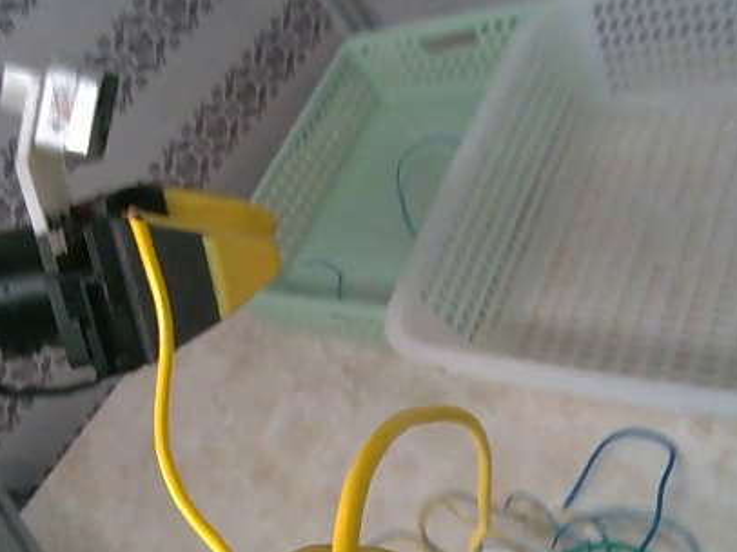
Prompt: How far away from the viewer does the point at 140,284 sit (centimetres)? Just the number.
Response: 27.4

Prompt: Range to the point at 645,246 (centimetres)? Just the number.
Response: 53.1

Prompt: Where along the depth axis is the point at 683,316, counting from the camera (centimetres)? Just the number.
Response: 48.4

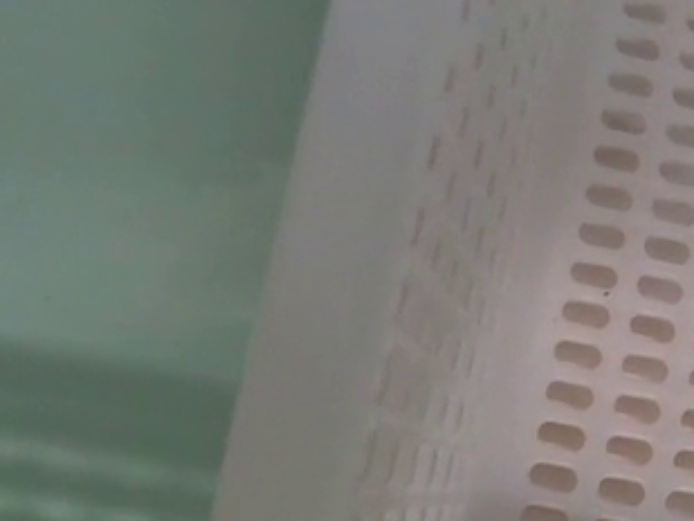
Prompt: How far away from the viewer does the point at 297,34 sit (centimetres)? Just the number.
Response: 21.9

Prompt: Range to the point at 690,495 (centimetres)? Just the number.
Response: 19.0

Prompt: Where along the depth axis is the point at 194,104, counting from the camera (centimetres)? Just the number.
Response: 21.7

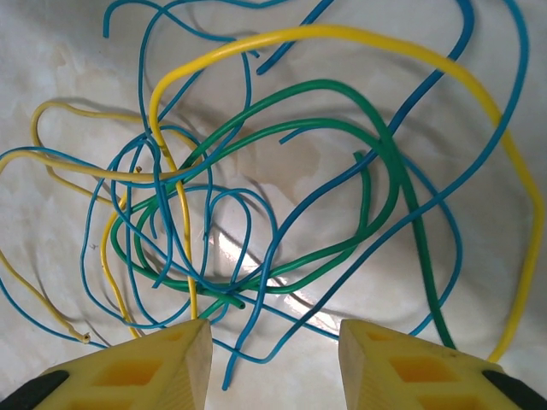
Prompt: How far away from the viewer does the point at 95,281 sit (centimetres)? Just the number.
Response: 19.9

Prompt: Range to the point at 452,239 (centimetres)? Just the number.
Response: 11.5

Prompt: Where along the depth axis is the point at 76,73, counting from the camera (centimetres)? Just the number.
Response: 18.6

